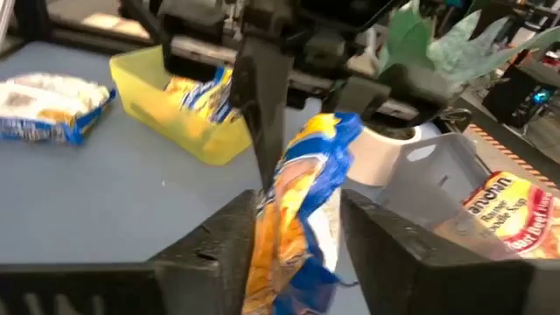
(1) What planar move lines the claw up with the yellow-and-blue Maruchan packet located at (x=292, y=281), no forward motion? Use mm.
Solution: Left 5 mm, down 22 mm
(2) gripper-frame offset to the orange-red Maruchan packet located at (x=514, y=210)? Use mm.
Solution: Right 233 mm, down 98 mm, forward 162 mm
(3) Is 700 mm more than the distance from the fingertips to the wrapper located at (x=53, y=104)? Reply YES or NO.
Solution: YES
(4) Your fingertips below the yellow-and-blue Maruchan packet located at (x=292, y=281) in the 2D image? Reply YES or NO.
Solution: NO
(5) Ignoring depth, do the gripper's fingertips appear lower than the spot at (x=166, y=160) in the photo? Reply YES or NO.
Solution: YES
